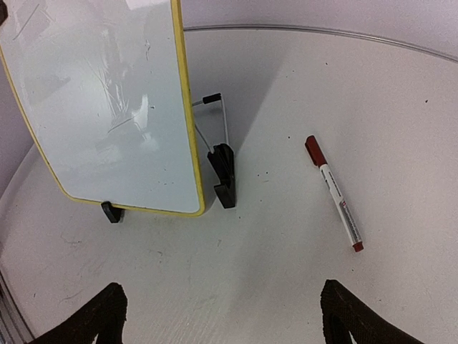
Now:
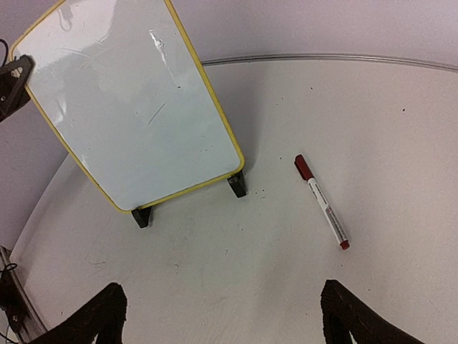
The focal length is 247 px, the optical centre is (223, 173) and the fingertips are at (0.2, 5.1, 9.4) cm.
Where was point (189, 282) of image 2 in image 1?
[174, 273]
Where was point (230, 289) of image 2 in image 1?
[220, 287]
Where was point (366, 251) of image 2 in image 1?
[382, 256]
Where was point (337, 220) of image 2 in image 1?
[352, 217]
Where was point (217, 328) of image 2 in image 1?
[204, 330]
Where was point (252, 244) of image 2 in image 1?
[251, 236]
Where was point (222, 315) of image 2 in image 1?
[210, 316]
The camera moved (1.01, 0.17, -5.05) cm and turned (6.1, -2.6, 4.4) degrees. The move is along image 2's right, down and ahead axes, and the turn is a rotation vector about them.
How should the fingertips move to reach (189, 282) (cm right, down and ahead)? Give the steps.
In image 1: (174, 273)
Lens distortion: small
Corrected for the turn = (174, 273) rotated by (-6.1, 2.6, -4.4) degrees = (193, 307)
Shift in y = 307 − 282 = 25 px
Pixels from centre = 307 − 173 = 134 px
Depth = (focal length × move down − pixels from centre × move ahead) ÷ shift = (247 × 0.17 − 134 × (-5.05)) ÷ 25 = (41.99 − (-676.7)) ÷ 25 = 718.69 ÷ 25 = 28.7 cm
Right of the camera ≈ -4.4 cm
Down from the camera ≈ 13.7 cm
Offset = (right, down, depth) − fingertips = (-4.4, 13.7, 28.7) − (0.2, 5.1, 9.4) = (-4.6, 8.6, 19.3) cm
Would closing now pinch that exact spot? no
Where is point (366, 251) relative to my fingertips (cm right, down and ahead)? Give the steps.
In image 1: (382, 256)
Lens distortion: too large to triangulate
Depth by eye ≈ 23.3 cm
Right of the camera ≈ 15.8 cm
Down from the camera ≈ 8.7 cm
Offset = (right, down, depth) − fingertips = (15.8, 8.7, 23.3) − (0.2, 5.1, 9.4) = (15.6, 3.6, 13.9) cm
Would closing now pinch that exact spot? no
